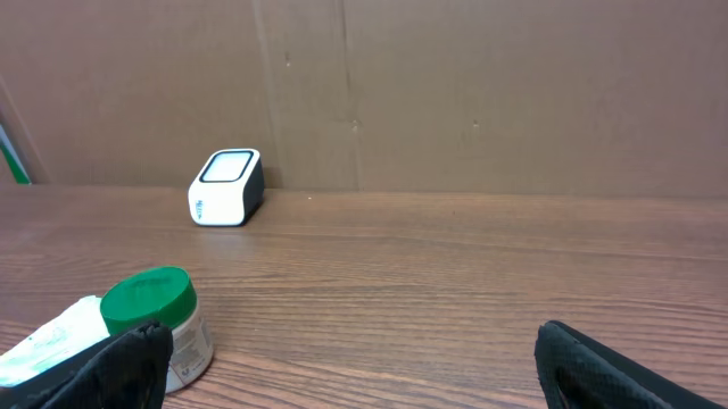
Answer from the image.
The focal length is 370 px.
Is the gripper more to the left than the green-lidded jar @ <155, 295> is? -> no
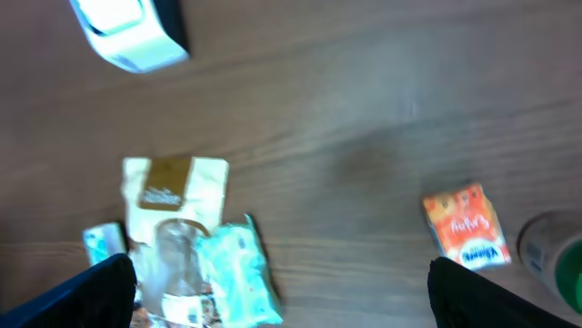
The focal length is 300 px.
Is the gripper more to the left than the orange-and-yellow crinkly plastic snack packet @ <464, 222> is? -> yes
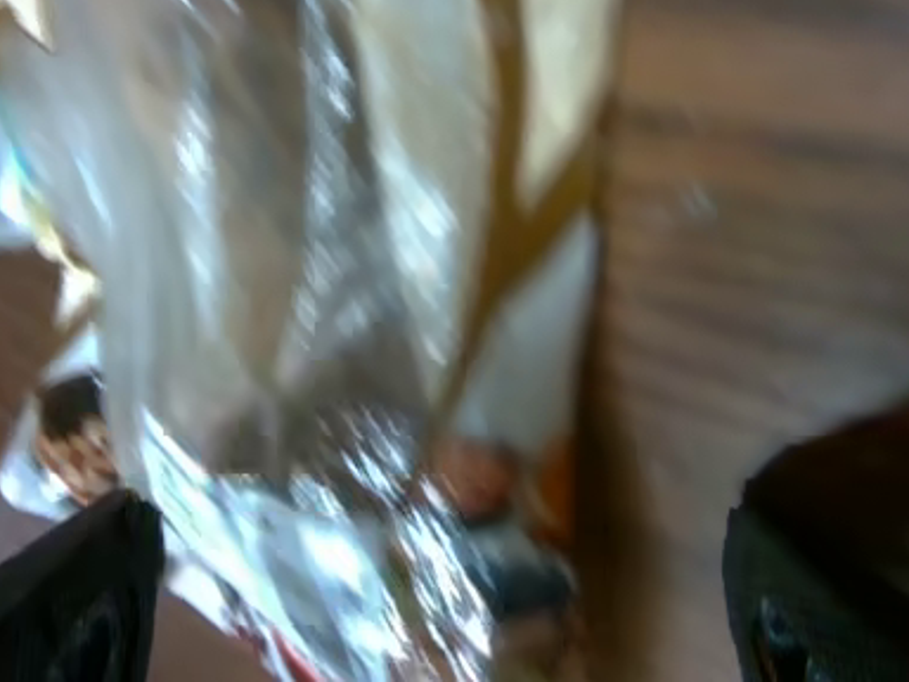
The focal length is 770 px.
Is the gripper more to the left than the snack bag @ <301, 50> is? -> no
